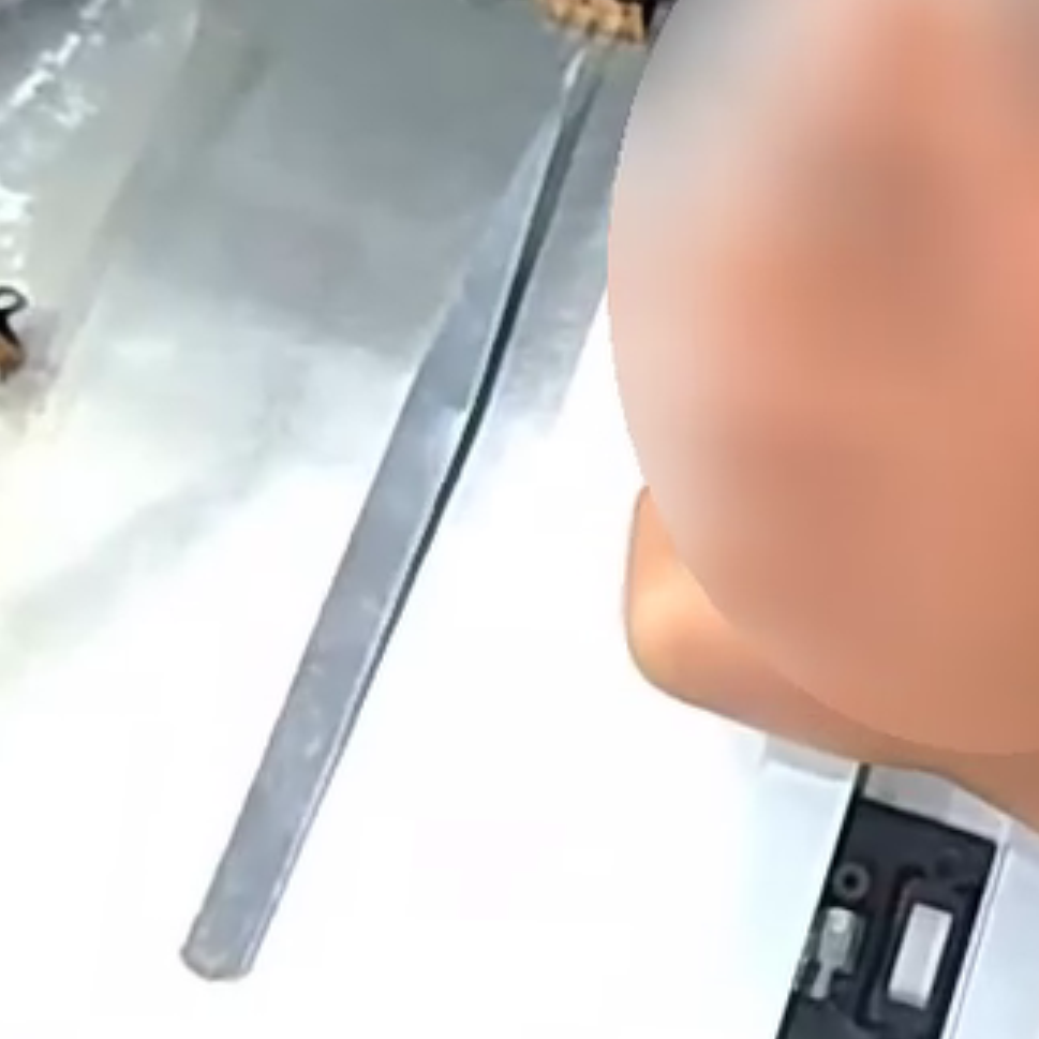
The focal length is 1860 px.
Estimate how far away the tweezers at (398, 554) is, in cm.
24.6
